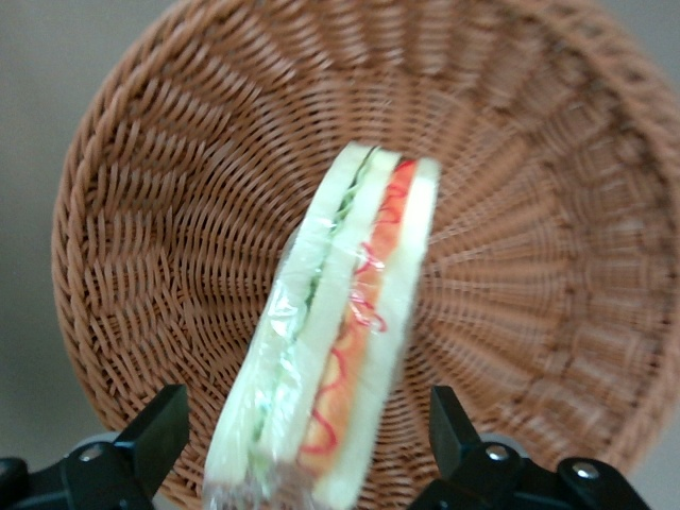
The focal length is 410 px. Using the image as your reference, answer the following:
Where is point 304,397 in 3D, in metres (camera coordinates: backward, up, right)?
(-0.132, -0.044, -0.012)

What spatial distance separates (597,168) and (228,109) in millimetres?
179

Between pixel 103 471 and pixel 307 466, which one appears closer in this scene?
pixel 103 471

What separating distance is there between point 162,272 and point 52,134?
0.101m

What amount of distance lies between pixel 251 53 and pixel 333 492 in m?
0.179

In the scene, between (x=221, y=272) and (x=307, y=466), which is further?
(x=221, y=272)

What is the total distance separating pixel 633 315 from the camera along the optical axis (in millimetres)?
193

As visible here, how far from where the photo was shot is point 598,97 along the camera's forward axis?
17.2 cm

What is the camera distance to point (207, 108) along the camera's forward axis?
0.198 m

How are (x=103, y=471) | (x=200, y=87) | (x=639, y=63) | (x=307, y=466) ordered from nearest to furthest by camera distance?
(x=103, y=471) < (x=307, y=466) < (x=639, y=63) < (x=200, y=87)

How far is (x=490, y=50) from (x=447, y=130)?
0.132ft

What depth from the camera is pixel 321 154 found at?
0.213 meters

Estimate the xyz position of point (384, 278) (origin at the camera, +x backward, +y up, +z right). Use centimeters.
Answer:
(-15.8, -0.7, 1.6)

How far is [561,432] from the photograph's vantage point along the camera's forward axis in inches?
8.26

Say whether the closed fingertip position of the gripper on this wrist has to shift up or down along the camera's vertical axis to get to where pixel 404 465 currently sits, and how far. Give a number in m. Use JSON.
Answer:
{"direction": "down", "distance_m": 0.066}

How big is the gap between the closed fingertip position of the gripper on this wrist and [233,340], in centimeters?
9.0

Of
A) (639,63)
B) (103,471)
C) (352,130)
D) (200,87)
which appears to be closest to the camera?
(103,471)

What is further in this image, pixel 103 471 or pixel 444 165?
pixel 444 165

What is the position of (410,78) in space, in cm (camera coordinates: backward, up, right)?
(-20.3, 9.0, 3.4)

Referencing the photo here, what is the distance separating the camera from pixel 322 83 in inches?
8.05

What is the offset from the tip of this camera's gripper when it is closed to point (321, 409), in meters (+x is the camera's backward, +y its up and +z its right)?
(0.032, 0.005, 0.005)

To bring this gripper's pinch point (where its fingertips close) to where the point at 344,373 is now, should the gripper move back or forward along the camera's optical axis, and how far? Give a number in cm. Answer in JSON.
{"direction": "back", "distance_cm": 2.5}

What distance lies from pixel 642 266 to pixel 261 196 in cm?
18.7

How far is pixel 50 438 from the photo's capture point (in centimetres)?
26.7

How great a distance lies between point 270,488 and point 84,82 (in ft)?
0.747

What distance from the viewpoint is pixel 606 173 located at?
0.621 feet

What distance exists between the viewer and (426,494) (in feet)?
0.274
